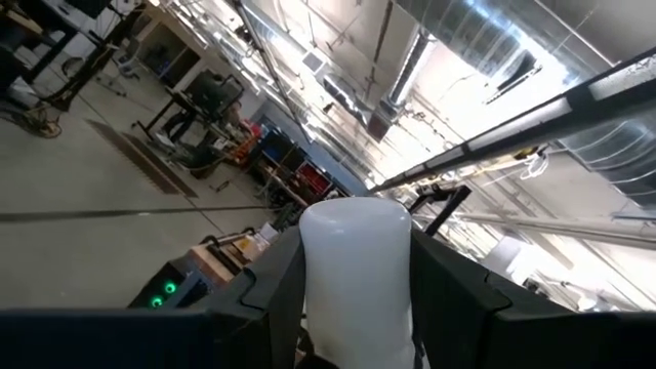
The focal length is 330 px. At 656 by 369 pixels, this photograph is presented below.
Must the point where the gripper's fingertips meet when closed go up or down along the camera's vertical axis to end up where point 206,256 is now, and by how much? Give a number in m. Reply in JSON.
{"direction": "down", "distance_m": 0.297}

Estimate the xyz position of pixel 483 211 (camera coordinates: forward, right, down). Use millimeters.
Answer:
(4662, 2155, 339)

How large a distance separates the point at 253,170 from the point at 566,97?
208.88 inches

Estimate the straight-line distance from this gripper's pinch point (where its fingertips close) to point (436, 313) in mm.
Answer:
36

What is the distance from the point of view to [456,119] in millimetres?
3346

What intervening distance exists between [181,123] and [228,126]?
0.70m

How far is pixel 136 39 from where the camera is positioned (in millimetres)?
5430

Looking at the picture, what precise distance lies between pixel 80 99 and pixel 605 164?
5.42m

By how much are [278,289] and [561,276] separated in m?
5.31

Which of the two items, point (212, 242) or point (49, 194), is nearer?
point (212, 242)

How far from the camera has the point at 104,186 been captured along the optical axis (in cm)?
304.5

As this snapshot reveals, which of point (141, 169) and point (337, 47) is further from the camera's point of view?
point (337, 47)

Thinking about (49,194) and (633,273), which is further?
(633,273)

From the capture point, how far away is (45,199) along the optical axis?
2350 mm

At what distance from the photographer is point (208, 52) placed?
5.67m

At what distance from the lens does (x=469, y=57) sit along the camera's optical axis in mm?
2212

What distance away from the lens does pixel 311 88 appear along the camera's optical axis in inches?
214.75

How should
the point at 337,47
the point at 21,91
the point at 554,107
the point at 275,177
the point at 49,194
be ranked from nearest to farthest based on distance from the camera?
the point at 554,107
the point at 49,194
the point at 21,91
the point at 337,47
the point at 275,177

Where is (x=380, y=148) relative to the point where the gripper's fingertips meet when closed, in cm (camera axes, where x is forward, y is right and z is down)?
(518.7, 79.3, -64.8)

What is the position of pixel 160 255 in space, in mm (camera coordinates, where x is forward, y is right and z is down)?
(2787, -1435, 575)

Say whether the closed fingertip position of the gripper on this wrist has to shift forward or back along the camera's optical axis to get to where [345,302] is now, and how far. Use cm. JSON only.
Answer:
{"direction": "back", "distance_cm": 1.9}

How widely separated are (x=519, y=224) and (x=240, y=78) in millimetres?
4666

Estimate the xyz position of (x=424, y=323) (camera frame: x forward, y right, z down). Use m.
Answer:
(0.086, 0.024, 0.035)

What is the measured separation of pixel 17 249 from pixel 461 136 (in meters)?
3.68

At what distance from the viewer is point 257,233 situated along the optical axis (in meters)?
2.11

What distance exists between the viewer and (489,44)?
2.00 meters

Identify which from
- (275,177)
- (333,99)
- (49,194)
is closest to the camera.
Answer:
(49,194)
